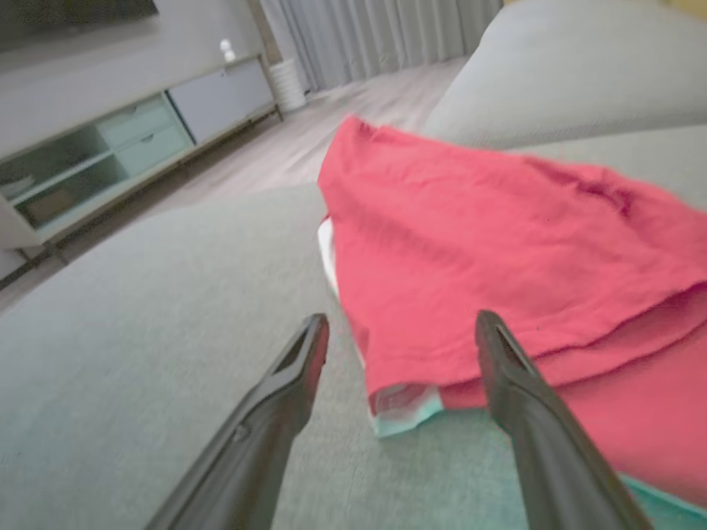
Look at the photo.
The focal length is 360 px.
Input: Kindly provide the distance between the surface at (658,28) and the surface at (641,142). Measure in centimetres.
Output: Roughly 58.0 centimetres
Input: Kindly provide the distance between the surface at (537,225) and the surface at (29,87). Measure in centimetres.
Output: Roughly 257.7 centimetres
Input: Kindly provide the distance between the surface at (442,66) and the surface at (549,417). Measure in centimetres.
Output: Roughly 342.8 centimetres
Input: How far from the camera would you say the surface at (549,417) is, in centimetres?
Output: Roughly 6.5 centimetres
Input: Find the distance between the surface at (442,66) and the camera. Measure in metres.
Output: Roughly 2.993 metres
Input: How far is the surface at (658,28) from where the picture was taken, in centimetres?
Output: Roughly 61.8 centimetres
